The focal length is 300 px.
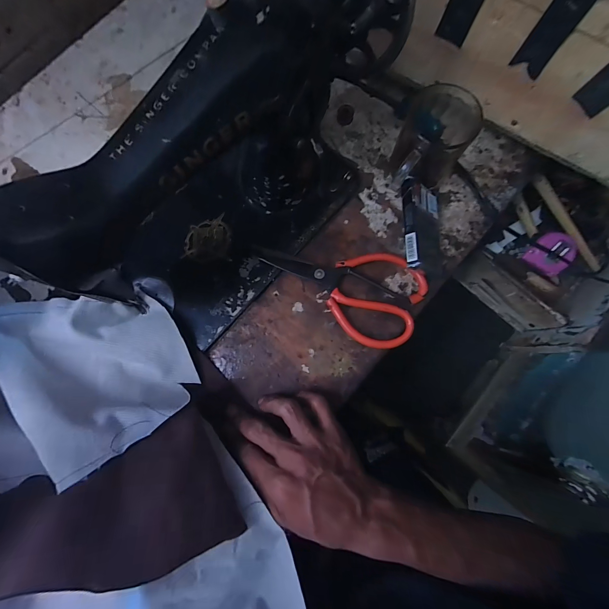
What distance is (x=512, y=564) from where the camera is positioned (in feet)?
0.838

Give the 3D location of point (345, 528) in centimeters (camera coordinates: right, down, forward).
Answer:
(3.4, 18.9, 25.4)

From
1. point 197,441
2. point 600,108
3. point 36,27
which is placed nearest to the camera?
point 197,441

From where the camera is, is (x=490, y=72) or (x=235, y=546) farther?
(x=490, y=72)

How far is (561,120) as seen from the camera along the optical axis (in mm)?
317

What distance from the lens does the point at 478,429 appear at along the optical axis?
0.641 metres

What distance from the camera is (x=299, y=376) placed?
0.330m

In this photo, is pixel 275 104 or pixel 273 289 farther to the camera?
pixel 273 289

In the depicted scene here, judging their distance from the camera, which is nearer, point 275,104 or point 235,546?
point 275,104

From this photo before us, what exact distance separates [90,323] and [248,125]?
0.243m

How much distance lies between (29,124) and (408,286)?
0.525 m

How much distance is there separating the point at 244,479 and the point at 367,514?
11.4 centimetres

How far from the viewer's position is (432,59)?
13.12 inches

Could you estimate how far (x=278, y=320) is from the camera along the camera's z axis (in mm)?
345

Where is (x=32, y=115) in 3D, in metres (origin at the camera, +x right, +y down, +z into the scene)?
(-0.357, -0.248, 0.395)

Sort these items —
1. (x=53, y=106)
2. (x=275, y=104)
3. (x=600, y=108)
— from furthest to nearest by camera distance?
1. (x=53, y=106)
2. (x=600, y=108)
3. (x=275, y=104)

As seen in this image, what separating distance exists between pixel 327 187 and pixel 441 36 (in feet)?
0.608

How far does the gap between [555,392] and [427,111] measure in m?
0.578

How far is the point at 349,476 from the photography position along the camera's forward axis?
0.900 feet

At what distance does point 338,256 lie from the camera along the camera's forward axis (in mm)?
358

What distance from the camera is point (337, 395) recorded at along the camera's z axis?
322mm

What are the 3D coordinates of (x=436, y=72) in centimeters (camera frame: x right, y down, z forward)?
(15.0, -26.4, 34.2)

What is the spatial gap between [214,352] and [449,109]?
35.9 centimetres
